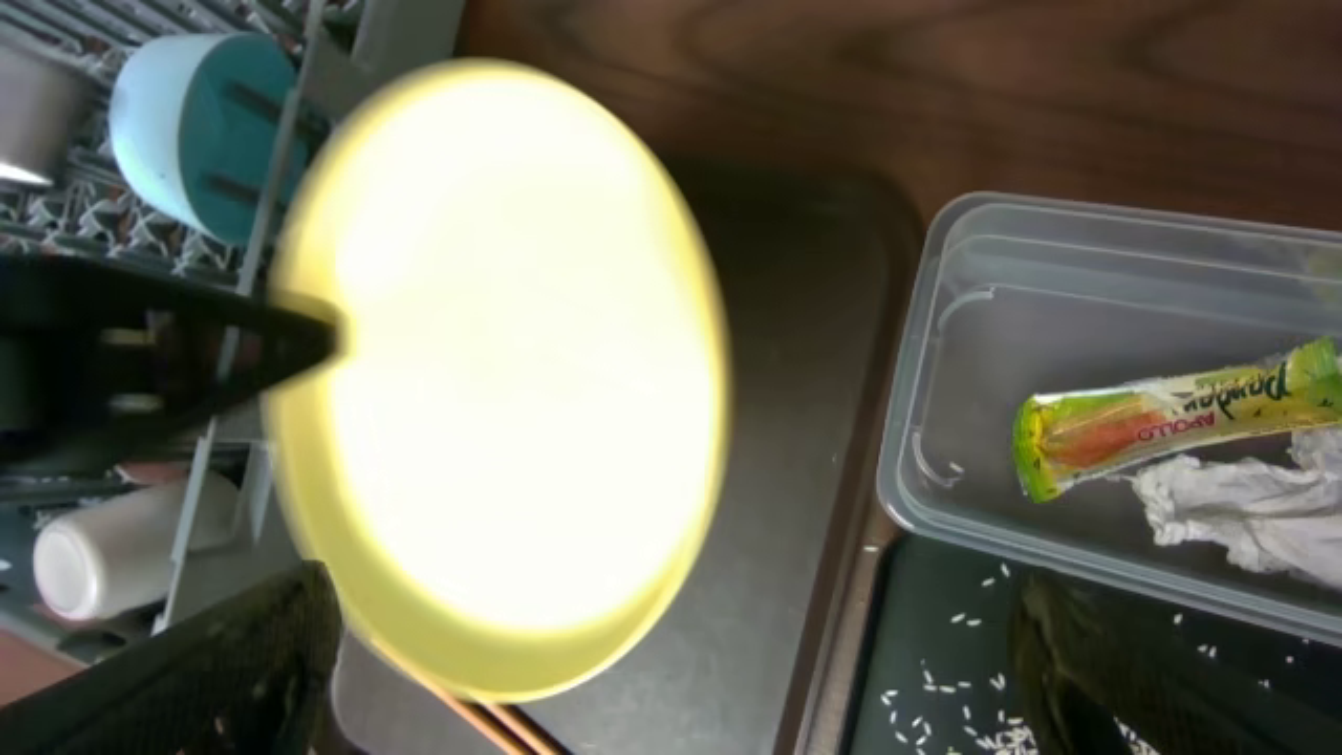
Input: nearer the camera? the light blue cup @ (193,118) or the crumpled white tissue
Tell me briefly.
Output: The crumpled white tissue.
